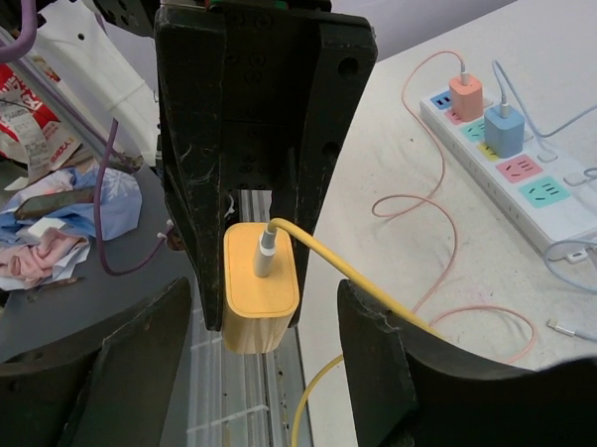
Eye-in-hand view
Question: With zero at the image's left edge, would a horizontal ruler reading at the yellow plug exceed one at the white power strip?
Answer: No

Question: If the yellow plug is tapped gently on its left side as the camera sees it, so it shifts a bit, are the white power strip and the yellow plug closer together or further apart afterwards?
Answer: Closer together

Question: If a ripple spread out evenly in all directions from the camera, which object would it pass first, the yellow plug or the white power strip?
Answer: The yellow plug

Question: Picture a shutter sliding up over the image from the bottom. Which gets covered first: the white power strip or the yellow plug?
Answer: The yellow plug

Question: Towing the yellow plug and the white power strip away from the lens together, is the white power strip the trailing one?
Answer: No

